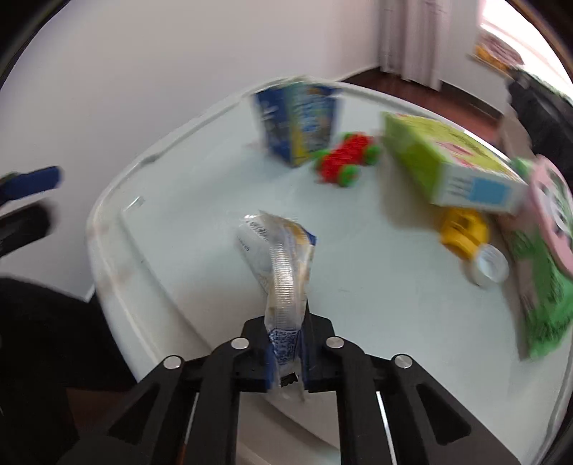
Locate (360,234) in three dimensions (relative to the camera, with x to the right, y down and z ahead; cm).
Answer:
(5.1, -1.0, 15.1)

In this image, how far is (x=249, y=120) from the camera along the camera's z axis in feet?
0.825

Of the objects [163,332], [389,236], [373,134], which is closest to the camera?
[163,332]

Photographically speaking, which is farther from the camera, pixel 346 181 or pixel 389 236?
pixel 346 181

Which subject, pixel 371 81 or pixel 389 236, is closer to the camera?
pixel 389 236

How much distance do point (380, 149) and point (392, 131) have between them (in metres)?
0.026

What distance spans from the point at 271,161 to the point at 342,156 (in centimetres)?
6.8

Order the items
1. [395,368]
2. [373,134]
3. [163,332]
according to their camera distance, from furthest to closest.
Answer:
[373,134] → [163,332] → [395,368]

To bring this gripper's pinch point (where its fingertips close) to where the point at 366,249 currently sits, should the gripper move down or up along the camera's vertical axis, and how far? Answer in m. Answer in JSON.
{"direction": "up", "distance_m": 0.035}

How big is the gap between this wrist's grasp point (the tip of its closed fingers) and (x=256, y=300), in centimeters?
2.2

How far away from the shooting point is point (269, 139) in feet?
0.628

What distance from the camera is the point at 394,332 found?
0.114m

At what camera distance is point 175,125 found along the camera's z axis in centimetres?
46.9

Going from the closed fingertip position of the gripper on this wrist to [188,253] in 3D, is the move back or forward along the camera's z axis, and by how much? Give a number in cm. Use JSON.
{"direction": "forward", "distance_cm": 2.6}

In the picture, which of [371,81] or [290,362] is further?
[371,81]

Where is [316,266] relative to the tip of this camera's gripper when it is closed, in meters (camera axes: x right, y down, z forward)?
(0.017, -0.024, 0.012)

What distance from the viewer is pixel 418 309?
119 millimetres

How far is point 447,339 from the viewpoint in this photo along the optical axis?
10.5 centimetres

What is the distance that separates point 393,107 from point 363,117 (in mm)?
68

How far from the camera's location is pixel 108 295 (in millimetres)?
140

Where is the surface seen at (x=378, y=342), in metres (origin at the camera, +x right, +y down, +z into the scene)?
(0.052, 0.055, 0.113)

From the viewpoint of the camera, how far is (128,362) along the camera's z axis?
0.367 ft

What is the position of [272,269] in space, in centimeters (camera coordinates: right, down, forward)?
(-0.7, 1.0, 9.9)

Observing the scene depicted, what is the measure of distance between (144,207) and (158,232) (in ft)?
0.157

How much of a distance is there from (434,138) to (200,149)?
0.240 meters

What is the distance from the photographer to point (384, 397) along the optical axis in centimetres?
6.2

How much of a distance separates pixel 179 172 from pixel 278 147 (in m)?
0.112
